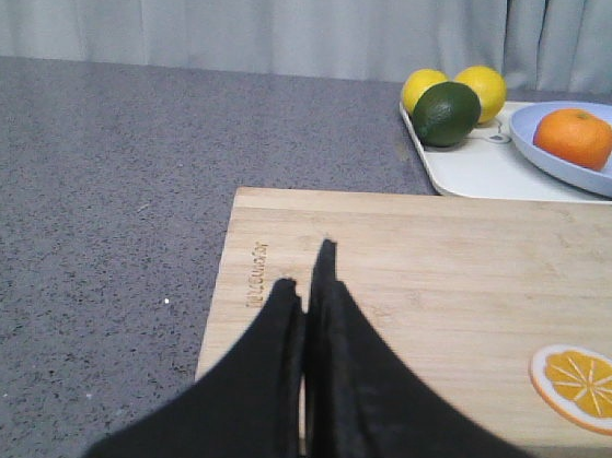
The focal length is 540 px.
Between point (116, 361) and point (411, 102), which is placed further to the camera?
point (411, 102)

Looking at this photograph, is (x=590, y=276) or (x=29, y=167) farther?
(x=29, y=167)

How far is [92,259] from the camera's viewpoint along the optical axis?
38.9 centimetres

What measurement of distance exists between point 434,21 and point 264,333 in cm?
75.2

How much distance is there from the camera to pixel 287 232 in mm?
403

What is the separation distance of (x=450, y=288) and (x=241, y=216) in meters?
0.17

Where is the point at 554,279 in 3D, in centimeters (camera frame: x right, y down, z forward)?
(17.1, 3.4, 37.1)

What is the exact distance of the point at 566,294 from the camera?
1.175ft

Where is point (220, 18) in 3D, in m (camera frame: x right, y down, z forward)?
(-0.121, -0.299, 0.749)

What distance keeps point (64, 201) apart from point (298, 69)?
1.455 ft

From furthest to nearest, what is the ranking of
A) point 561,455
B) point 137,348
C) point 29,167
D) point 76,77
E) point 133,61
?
point 133,61 → point 76,77 → point 29,167 → point 137,348 → point 561,455

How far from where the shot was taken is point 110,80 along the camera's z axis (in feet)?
2.38

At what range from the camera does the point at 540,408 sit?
279 mm

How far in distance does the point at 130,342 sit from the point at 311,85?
525mm

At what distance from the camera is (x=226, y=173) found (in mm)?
514

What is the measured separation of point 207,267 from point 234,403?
0.33m

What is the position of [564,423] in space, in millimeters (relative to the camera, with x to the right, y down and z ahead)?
(128, 96, 272)

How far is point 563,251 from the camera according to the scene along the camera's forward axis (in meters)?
0.40

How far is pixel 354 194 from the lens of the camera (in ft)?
1.51

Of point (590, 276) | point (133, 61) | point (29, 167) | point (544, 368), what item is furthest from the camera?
point (133, 61)

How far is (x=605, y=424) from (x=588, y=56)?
669 millimetres

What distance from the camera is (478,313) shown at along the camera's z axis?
1.107 feet

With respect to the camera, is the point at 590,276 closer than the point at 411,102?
Yes
